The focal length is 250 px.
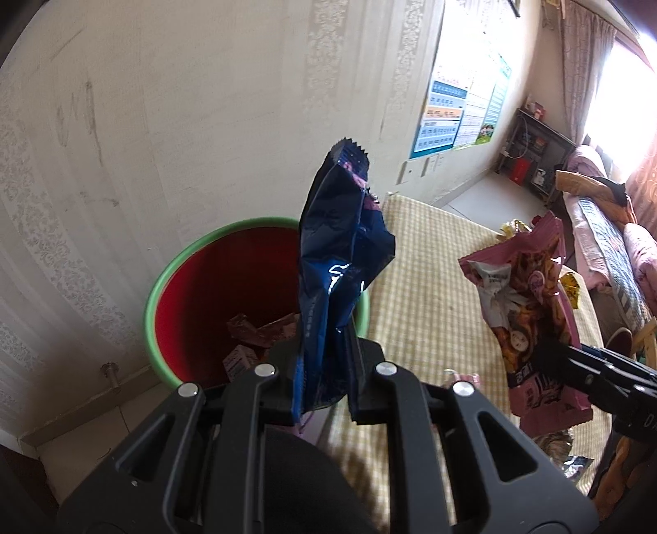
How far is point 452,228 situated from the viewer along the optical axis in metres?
0.424

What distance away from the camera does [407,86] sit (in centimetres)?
52.7

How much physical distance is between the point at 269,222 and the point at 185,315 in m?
0.172

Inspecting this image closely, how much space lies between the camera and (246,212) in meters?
0.467

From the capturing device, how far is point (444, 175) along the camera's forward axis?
3.626 ft

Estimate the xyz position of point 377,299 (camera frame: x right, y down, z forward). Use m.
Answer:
(0.061, 0.050, 0.297)

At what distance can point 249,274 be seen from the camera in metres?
0.377

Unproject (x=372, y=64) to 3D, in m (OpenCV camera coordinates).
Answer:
(0.098, -0.410, 0.415)

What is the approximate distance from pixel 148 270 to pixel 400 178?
2.555 ft

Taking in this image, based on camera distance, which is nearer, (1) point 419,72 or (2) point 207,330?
(2) point 207,330

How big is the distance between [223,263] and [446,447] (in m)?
0.345

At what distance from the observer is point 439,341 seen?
264 mm

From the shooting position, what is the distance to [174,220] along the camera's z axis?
0.364 meters

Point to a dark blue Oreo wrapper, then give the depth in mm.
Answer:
(341, 263), 106 mm

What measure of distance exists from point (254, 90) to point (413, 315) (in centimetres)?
39.1

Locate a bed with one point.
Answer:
(616,230)

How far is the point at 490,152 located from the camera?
61.37 inches

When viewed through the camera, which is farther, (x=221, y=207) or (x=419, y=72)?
(x=419, y=72)

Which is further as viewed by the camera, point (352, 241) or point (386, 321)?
point (386, 321)

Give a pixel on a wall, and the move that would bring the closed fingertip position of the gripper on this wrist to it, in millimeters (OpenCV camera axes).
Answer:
[164, 123], offset (-219, -217, 125)
